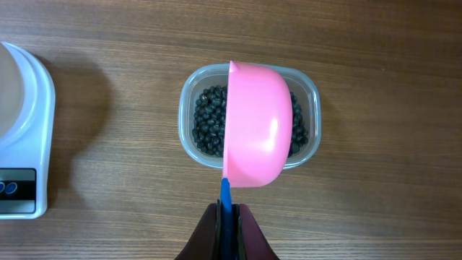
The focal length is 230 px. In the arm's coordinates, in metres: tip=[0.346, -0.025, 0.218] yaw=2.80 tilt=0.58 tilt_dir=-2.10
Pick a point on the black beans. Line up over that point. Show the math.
Black beans: pixel (208, 124)
Where the gripper would land: (208, 178)
Offset right in the picture ~ -0.004 m
Offset up in the picture ~ 0.068 m
Picture right, in the arm's axes = (cos(yaw), sin(yaw)) = (cos(2.80), sin(2.80)) = (-0.942, 0.335)
Picture up, in the arm's axes = (-sin(yaw), cos(yaw)) = (-0.335, -0.942)
Move = offset right * picture right + offset up * picture up = -0.004 * (-0.942, 0.335) + 0.068 * (-0.335, -0.942) = (-0.019, -0.065) m
New position = tip + move = (0.346, -0.025) + (-0.019, -0.065) = (0.327, -0.090) m
Distance to move = sqrt((-0.019)**2 + (-0.065)**2) = 0.068 m
Already lined up (within 0.02 m)? 0.068 >= 0.02, so no
